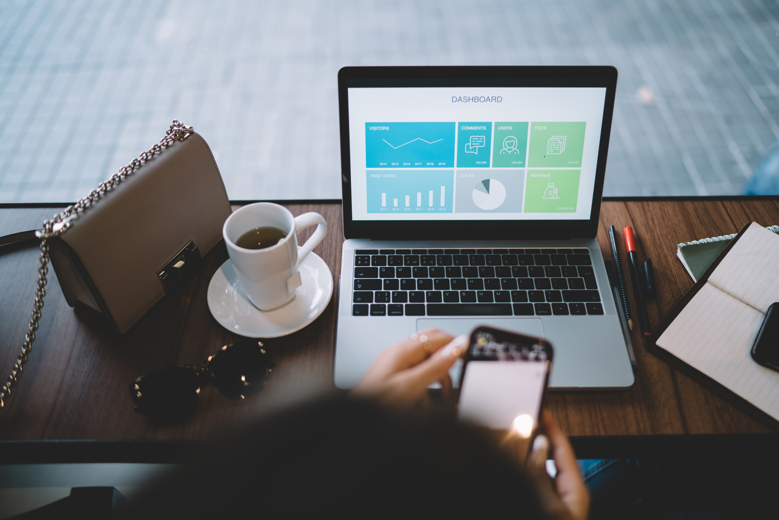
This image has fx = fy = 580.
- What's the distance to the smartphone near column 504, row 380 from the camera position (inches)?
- 19.0 inches
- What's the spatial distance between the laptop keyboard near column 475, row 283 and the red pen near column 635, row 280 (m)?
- 0.182 meters
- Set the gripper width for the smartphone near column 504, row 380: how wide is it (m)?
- 0.071 meters
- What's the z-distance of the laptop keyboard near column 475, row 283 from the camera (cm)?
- 65.2 centimeters
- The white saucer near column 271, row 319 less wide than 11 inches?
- Yes
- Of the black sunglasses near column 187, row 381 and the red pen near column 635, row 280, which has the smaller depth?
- The black sunglasses
